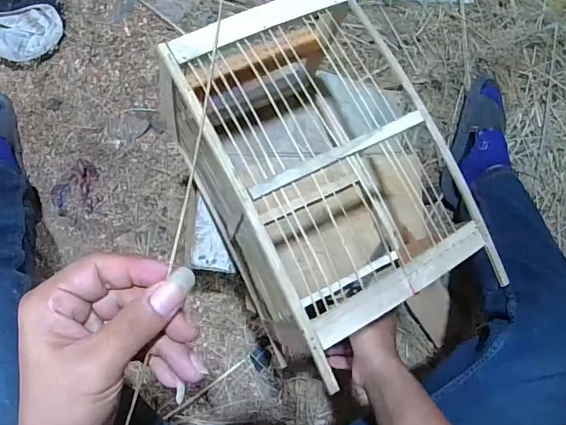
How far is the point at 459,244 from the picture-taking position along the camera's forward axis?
0.454 metres

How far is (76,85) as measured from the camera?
0.866m

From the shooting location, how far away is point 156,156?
859 mm

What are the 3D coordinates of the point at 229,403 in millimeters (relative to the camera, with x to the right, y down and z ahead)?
(-82, 325, 788)

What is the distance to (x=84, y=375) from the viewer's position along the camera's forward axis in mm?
220

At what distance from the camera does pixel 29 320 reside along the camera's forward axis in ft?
0.742

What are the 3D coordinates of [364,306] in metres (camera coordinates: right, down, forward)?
(0.074, 0.080, 0.423)

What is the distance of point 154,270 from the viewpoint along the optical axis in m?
0.248

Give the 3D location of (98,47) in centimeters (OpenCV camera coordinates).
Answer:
(-34.1, -33.5, 87.1)

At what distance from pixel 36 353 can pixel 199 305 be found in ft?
1.965

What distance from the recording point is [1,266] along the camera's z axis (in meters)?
0.431

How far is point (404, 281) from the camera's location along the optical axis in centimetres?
43.4

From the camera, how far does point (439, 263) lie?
1.459 ft
